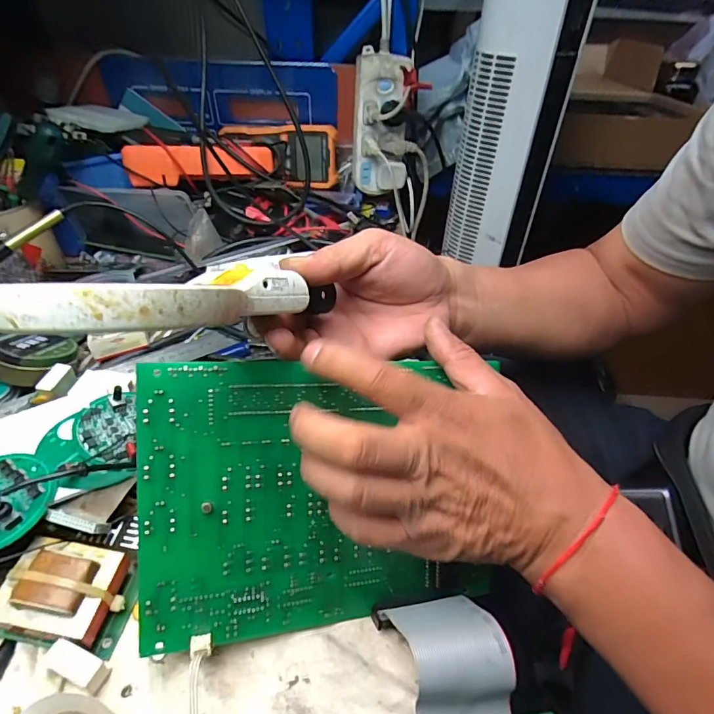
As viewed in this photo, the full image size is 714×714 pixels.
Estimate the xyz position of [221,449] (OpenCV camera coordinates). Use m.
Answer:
(-0.075, 0.051, 0.246)

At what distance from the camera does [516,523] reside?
8.41 inches

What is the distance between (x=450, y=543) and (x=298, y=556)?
0.314ft

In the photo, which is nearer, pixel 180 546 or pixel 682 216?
pixel 180 546

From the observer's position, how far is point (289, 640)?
10.62 inches

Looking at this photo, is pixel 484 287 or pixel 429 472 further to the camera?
pixel 484 287

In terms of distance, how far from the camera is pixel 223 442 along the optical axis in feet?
0.81

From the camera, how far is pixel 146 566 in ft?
0.78

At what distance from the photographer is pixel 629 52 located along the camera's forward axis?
1.05 meters

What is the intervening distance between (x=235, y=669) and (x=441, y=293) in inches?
10.32

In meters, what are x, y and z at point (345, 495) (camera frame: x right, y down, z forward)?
(-0.005, 0.063, 0.205)

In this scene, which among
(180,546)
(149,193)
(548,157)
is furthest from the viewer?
(548,157)

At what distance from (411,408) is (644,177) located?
818mm

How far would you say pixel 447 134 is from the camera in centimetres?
77.7

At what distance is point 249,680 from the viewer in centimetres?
25.7

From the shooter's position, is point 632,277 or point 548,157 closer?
point 632,277

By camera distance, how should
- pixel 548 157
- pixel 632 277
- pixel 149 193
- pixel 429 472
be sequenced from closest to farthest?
pixel 429 472 → pixel 632 277 → pixel 149 193 → pixel 548 157

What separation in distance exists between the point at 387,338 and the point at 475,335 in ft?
0.25

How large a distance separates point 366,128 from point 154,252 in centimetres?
34.4

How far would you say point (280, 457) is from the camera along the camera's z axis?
257 mm

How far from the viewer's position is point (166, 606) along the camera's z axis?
0.24 m

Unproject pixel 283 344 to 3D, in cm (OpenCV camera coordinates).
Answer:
(-4.0, -0.7, 24.4)

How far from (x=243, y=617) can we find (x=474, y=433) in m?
0.17
